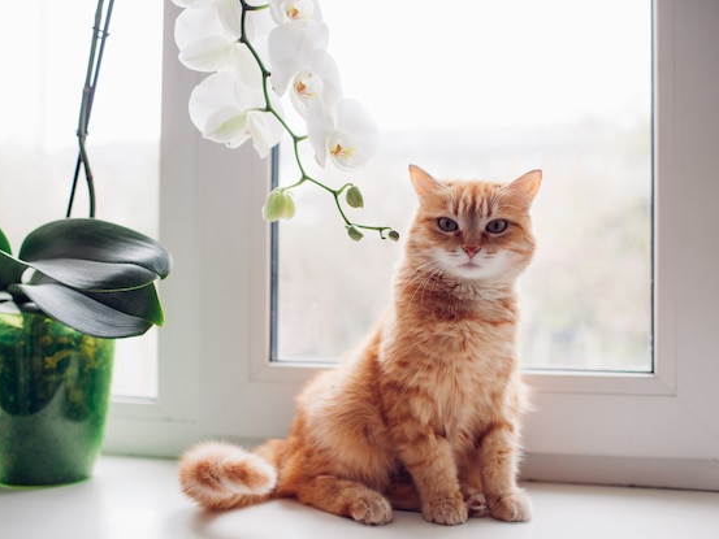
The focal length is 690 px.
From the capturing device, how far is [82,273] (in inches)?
32.9

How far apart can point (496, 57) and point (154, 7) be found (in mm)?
633

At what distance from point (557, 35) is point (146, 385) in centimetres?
97

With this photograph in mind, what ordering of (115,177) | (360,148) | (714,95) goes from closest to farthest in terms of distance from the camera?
(360,148) < (714,95) < (115,177)

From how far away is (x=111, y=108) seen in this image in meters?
1.32

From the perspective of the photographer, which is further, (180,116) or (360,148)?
(180,116)

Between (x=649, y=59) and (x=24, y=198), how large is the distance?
1198 millimetres

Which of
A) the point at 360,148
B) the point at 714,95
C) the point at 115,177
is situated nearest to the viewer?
the point at 360,148

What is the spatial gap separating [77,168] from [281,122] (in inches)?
14.2

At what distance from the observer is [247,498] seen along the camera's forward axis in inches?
37.9

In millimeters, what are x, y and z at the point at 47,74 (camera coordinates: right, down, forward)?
(-633, -396, 1398)

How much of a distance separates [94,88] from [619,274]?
34.4 inches

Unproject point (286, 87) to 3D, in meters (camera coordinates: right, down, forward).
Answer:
(-0.08, -0.21, 0.80)

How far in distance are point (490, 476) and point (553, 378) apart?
0.23 m

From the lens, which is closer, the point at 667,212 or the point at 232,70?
the point at 232,70

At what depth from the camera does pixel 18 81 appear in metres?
1.41

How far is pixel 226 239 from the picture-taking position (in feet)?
3.96

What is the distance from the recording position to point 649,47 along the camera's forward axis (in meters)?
1.11

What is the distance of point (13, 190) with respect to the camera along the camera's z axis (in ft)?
4.61

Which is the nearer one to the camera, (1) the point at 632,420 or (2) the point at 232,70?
(2) the point at 232,70

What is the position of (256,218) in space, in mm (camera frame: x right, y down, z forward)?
(-178, -88, 1198)

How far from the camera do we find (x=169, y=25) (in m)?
1.21

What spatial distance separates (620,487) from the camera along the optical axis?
1.08m
